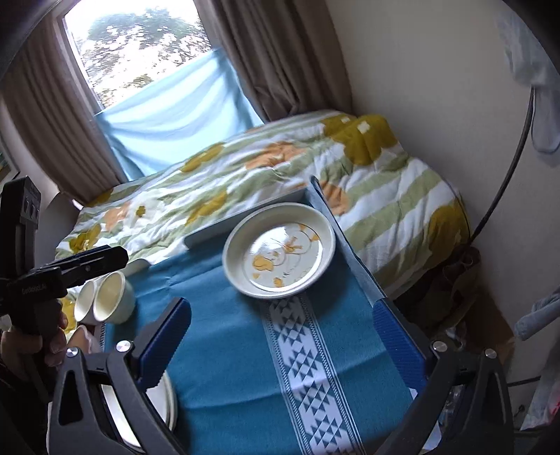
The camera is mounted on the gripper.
viewer distance to the spot at (219, 250) (centimeters): 38.8
estimated depth of the spot at (244, 249) (centimeters): 36.8
camera-to-spot at (385, 402) distance (centimeters): 17.4
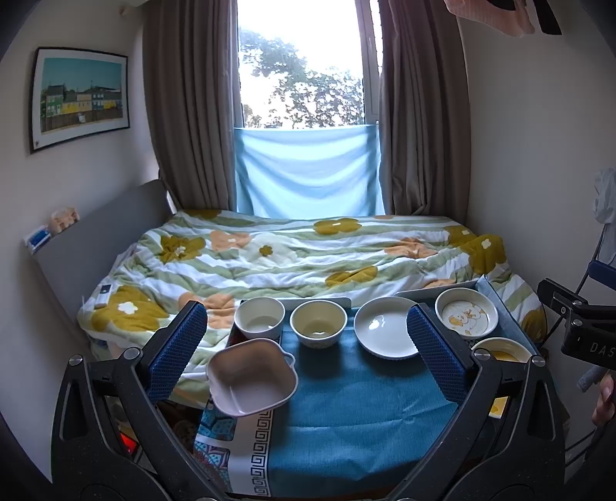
viewer distance to the spot at (281, 411) (centimeters): 32.4
estimated depth of the spot at (222, 186) (centimeters): 149.8
camera-to-spot at (138, 81) distance (centimeters): 100.0
